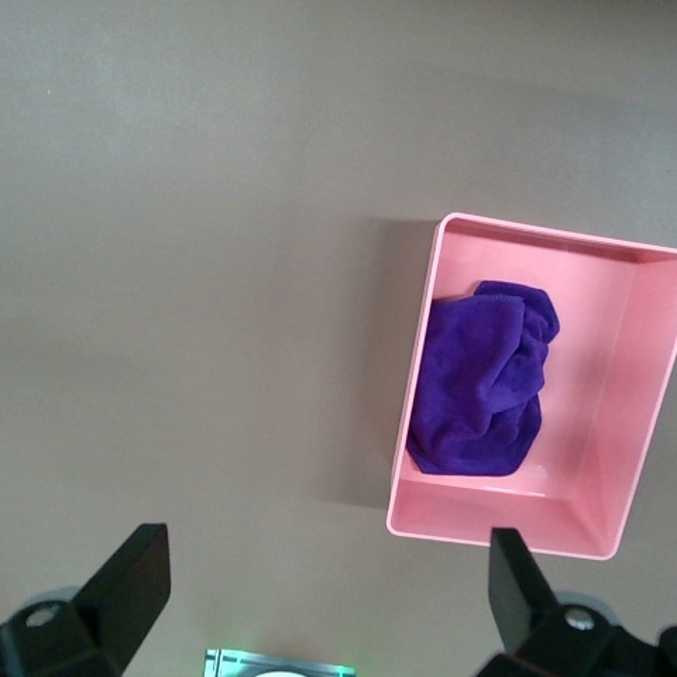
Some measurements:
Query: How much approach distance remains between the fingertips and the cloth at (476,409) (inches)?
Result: 17in.
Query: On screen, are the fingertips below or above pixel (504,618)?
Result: Above.
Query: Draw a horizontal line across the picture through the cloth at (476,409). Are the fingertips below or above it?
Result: Below.
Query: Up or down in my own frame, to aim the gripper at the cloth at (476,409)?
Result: Down.
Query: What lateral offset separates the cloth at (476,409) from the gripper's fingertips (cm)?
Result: Right 13cm.
